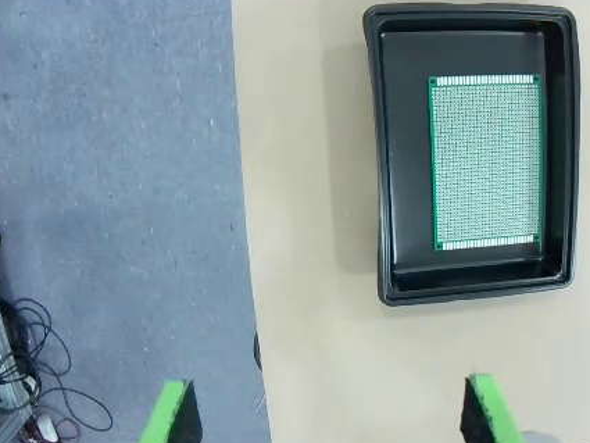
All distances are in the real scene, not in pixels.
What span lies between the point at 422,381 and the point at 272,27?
0.283 metres

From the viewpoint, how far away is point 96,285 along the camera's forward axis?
1.346 m

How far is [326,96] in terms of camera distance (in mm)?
319

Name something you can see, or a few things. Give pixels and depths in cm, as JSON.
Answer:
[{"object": "thin green rectangular perforated board", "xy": [483, 165], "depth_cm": 32.2}]

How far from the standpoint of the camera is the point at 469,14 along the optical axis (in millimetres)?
273

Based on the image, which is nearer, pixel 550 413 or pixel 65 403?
pixel 550 413

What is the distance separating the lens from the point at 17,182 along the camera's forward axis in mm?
1280

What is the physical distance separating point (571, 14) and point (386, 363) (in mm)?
282

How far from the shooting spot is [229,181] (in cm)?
123.8

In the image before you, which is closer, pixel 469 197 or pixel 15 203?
pixel 469 197

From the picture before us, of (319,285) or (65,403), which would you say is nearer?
(319,285)

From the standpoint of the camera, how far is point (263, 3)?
30.5 cm

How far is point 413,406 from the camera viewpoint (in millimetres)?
376

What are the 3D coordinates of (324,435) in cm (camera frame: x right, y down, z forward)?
(2.2, 17.7, 38.8)

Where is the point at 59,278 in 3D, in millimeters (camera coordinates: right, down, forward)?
(-694, 162, 1350)

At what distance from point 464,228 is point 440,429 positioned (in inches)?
6.94

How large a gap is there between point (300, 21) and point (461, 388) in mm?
300

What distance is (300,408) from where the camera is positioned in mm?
382
